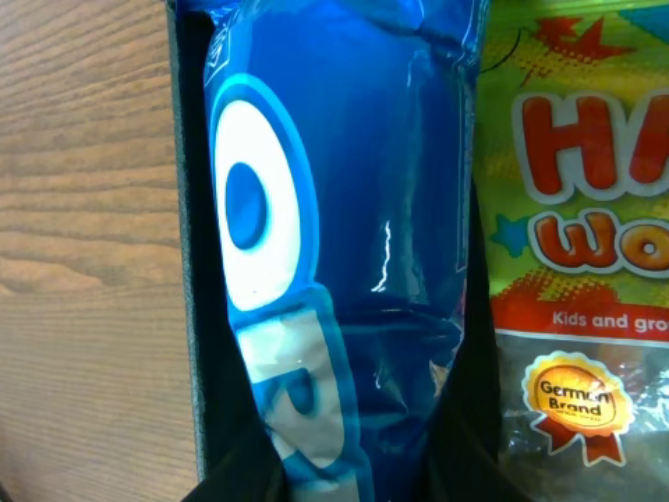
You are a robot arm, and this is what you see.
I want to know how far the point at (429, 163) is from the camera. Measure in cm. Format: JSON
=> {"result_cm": 6.1}
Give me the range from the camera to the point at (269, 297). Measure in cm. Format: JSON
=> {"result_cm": 6.2}
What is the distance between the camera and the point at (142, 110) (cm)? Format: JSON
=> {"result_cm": 20.1}
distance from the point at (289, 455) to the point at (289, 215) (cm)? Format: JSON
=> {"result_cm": 3.4}
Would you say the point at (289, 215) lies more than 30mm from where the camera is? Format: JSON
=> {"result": true}
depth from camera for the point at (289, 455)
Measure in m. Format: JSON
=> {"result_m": 0.065}
